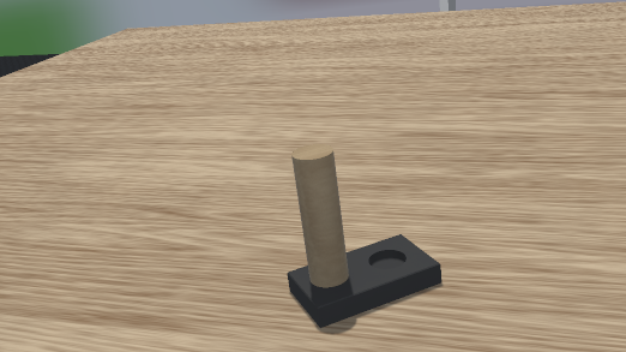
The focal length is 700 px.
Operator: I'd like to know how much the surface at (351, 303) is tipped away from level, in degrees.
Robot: 89 deg
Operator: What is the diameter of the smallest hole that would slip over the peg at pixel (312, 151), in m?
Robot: 0.019m
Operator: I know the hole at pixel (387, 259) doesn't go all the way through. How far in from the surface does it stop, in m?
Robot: 0.005m
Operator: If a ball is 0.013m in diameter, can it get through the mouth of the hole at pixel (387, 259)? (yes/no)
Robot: yes
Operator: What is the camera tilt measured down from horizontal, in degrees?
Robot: 23 deg
